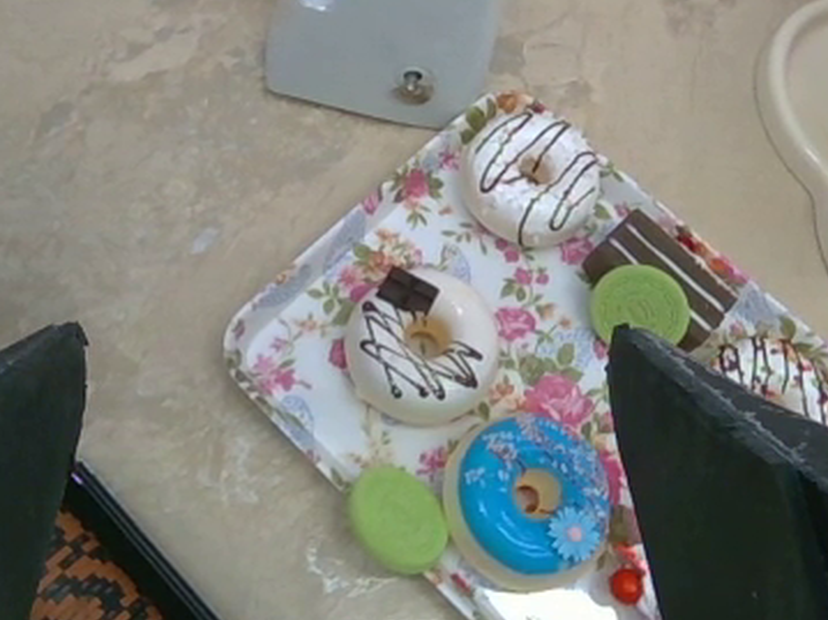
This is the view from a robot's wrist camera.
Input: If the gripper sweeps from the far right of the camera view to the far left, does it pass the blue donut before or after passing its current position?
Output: before
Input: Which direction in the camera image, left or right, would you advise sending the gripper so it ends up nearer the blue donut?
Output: right
